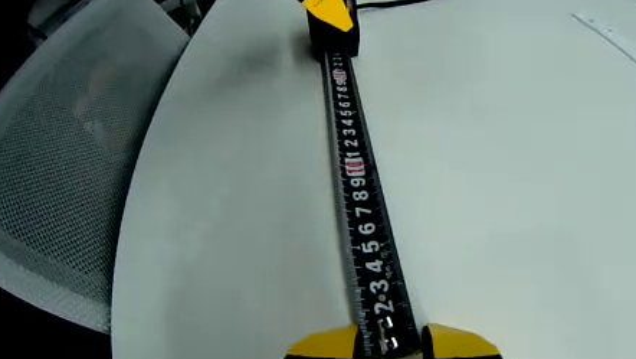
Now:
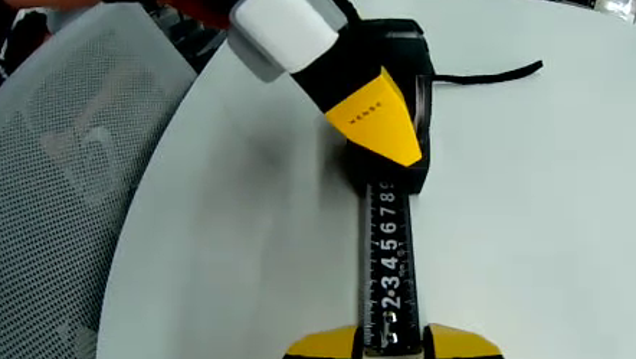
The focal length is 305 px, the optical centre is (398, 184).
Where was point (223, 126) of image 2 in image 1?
[221, 56]
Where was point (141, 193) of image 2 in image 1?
[163, 104]
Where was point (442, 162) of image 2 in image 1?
[370, 46]
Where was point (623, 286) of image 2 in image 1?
[506, 94]
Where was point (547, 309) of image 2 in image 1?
[442, 102]
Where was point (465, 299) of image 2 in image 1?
[384, 99]
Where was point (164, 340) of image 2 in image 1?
[187, 165]
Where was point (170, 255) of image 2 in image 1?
[192, 122]
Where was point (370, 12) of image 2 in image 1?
out of view
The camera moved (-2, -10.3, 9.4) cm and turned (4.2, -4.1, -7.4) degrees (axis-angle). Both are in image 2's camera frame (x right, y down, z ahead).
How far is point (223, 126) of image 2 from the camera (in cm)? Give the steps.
Same point in image 1: (221, 56)
Lens distortion: too large to triangulate
Estimated depth ~ 22.7 cm
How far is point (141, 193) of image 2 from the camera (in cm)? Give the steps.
Same point in image 1: (163, 104)
Lens distortion: too large to triangulate
Estimated depth ~ 17.6 cm
